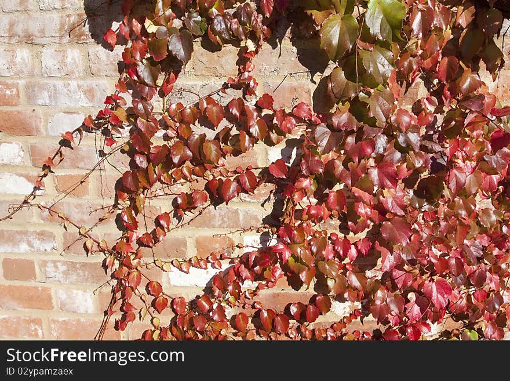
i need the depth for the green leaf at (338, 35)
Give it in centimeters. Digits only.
147
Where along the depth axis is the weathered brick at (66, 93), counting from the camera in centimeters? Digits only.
162
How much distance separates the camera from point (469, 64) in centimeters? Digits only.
157
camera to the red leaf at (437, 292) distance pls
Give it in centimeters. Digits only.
166
